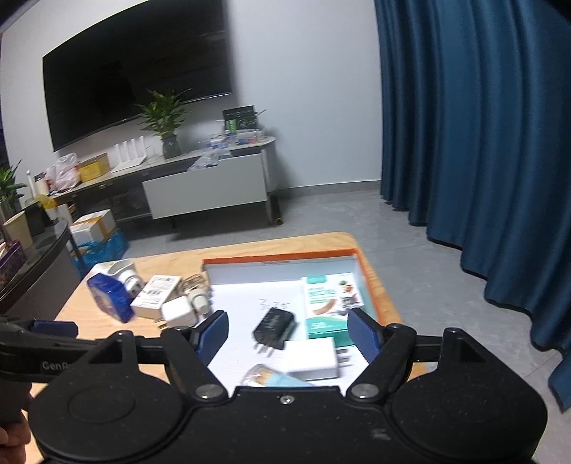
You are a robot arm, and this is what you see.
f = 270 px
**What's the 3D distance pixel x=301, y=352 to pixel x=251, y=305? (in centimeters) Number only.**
12

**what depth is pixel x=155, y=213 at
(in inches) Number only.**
46

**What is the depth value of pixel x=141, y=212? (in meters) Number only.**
1.30

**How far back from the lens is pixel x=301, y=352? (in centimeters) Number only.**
25

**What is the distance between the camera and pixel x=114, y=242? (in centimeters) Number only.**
119

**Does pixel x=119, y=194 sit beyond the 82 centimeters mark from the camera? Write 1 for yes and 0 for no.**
1

